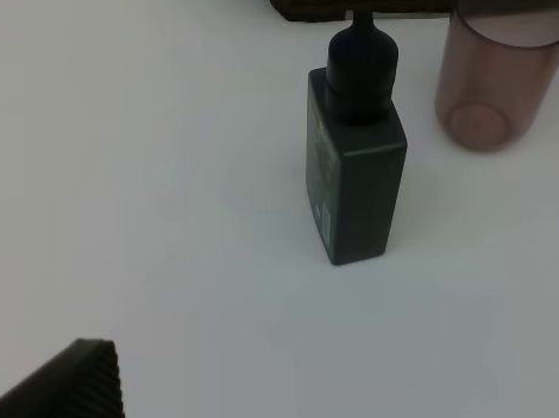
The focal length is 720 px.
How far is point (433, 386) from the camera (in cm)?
37.2
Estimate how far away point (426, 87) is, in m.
0.500
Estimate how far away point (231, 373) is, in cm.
37.1
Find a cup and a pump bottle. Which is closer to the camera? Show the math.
Cup: pixel (502, 59), depth ~ 39.0 cm
Pump bottle: pixel (357, 160), depth ~ 33.5 cm
Compare the depths: 33.5 < 39.0
Closer: pump bottle
